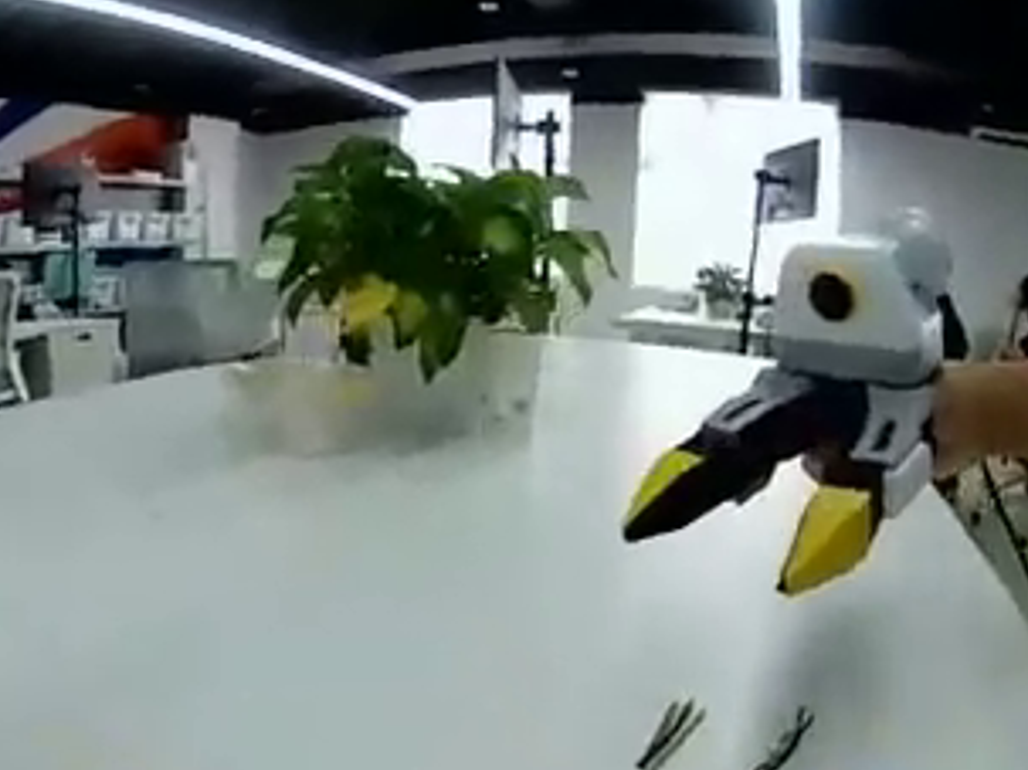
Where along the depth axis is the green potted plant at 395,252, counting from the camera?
0.676 m
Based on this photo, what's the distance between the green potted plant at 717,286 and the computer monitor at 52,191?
3.901 m
